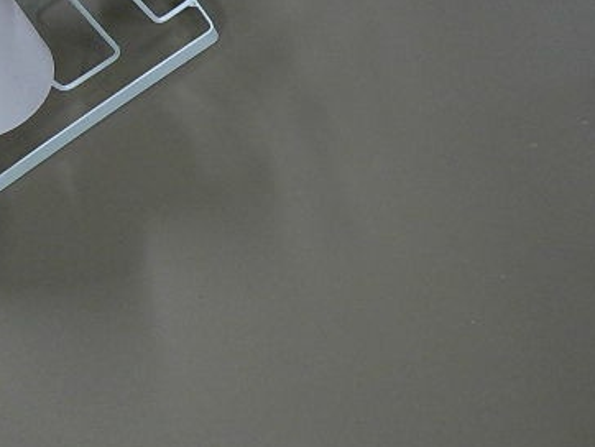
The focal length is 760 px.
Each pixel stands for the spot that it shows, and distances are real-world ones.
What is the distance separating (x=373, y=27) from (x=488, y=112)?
8.9 centimetres

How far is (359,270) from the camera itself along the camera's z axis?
436mm

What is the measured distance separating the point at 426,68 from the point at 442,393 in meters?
0.191

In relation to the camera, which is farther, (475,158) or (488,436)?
(475,158)

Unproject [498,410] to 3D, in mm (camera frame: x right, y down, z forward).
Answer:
(108, 100, 410)

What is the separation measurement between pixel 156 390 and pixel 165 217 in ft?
0.325

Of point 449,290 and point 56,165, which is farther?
point 56,165

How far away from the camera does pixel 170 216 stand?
0.458 meters

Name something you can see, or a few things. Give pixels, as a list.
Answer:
- cup rack (48,32)

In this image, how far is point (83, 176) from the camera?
1.543 ft

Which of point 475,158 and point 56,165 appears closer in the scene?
point 475,158

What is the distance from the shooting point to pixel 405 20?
0.466 meters

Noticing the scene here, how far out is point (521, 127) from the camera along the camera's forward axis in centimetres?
44.2

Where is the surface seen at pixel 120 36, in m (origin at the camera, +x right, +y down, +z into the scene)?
(-0.112, -0.118, 0.484)

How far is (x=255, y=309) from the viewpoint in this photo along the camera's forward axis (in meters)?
0.439

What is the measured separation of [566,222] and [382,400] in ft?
0.469

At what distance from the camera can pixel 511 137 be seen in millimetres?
441

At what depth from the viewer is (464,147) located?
444 mm
